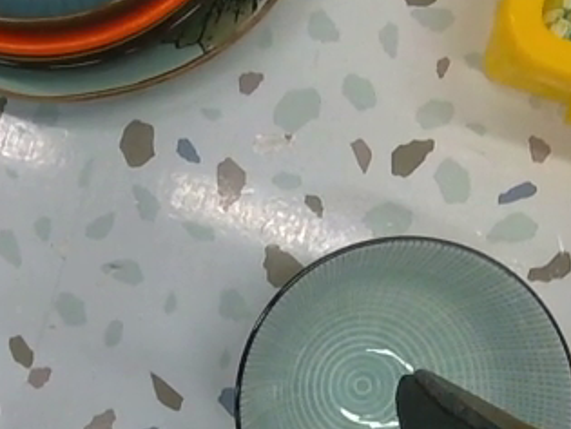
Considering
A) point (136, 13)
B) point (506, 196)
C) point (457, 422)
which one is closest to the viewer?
point (457, 422)

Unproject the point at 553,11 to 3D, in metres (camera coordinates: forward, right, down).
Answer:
(0.293, 0.100, -0.075)

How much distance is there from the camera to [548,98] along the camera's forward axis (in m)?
0.311

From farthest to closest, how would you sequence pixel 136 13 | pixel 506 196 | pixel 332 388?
pixel 506 196 > pixel 332 388 > pixel 136 13

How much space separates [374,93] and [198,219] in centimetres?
8.8

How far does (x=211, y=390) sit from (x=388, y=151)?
12.1 cm

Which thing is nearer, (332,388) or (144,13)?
(144,13)

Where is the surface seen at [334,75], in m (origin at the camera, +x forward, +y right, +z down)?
(0.303, 0.019, -0.056)

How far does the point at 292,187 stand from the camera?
296 millimetres

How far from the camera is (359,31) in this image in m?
0.306

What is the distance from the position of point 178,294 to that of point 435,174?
0.378ft

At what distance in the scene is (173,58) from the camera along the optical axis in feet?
0.898

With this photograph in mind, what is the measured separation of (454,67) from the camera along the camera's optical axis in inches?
12.15

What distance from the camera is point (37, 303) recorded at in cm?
27.9

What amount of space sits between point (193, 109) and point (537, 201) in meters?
0.145

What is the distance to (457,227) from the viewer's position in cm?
30.2

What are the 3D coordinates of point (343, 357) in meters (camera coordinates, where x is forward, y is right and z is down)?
(0.288, 0.023, 0.058)

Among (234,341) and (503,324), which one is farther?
(234,341)

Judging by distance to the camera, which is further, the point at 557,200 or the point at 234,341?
the point at 557,200

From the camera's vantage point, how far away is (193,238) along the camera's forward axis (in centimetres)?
28.9

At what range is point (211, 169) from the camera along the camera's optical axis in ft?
0.962

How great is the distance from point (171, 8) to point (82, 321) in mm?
125

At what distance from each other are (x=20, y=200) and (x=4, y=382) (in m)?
0.075
